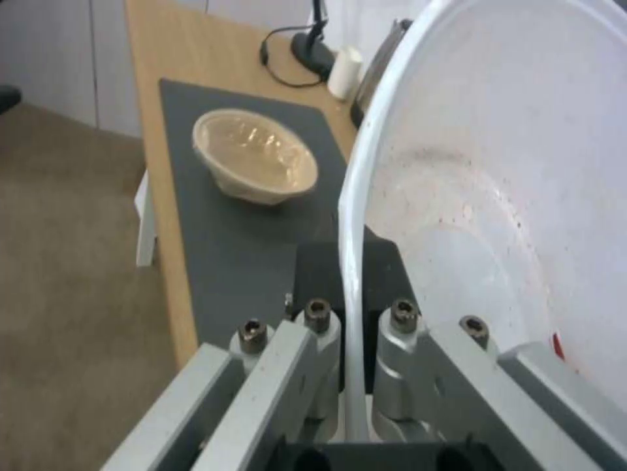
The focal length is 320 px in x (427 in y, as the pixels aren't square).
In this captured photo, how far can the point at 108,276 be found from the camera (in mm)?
1205

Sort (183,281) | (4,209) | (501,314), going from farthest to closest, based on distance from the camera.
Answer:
1. (4,209)
2. (183,281)
3. (501,314)

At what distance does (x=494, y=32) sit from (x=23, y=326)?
1385 millimetres

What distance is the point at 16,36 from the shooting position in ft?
4.117

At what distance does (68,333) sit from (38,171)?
611 millimetres

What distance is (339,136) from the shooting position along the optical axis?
82.4 centimetres

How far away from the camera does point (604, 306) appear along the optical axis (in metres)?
0.187

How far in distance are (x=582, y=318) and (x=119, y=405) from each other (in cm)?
120.6

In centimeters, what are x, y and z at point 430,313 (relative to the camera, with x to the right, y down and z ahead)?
(6.8, 3.4, 18.7)

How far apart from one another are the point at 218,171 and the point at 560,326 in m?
0.431

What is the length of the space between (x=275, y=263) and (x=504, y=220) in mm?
374

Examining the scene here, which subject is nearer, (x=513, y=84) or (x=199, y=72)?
(x=513, y=84)

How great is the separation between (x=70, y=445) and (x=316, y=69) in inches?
43.57

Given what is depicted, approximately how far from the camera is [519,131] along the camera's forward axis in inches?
7.24

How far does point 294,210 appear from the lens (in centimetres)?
60.9

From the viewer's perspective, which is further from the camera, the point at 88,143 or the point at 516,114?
the point at 88,143

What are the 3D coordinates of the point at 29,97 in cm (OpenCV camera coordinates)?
(-129.1, -46.8, 140.8)

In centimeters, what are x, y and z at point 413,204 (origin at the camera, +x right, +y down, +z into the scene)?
(5.7, -1.4, 18.4)

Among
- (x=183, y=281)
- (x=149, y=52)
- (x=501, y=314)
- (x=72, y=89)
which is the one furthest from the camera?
(x=72, y=89)

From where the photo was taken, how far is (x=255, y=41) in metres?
0.905

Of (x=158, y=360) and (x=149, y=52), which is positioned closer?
(x=149, y=52)

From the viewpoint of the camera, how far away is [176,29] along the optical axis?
30.18 inches

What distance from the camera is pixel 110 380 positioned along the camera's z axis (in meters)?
1.035
